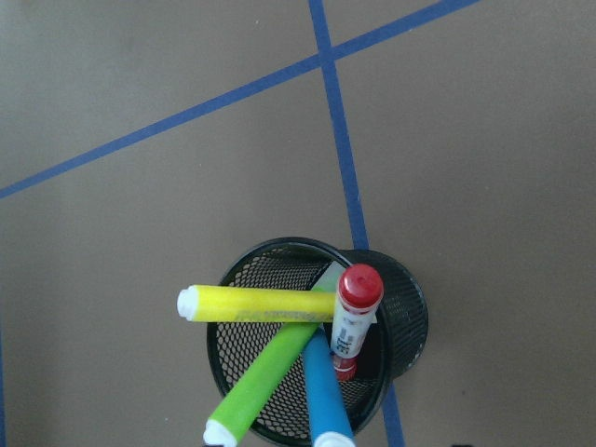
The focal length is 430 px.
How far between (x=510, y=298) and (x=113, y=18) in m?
0.404

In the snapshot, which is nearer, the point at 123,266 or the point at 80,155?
the point at 123,266

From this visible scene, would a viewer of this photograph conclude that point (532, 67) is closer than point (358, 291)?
No

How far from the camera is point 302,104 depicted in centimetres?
30.3

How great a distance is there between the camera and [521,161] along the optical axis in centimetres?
23.8

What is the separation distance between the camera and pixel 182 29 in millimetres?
358

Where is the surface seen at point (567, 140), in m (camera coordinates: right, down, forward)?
(0.144, -0.044, 0.229)

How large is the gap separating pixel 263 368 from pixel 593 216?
185mm

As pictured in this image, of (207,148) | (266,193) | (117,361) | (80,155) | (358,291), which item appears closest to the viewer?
(358,291)

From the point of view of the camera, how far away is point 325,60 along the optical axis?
0.975 ft

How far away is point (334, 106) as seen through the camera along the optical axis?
0.956ft

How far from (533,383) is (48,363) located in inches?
15.76

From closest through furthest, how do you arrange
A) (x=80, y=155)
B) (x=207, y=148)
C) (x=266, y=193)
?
(x=266, y=193) → (x=207, y=148) → (x=80, y=155)

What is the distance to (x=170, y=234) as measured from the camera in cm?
34.7

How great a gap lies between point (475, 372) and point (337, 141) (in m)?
0.164

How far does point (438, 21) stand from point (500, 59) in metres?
0.046

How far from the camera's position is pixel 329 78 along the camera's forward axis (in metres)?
0.295

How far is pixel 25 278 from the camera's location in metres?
0.425

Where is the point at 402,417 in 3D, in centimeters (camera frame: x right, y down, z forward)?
(6.2, 11.7, 25.6)

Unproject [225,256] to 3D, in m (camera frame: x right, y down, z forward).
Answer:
(-0.054, 0.026, 0.321)

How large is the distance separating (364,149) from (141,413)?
27.2 centimetres

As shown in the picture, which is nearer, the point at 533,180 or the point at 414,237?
the point at 533,180

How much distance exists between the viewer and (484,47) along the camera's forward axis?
25.1 centimetres
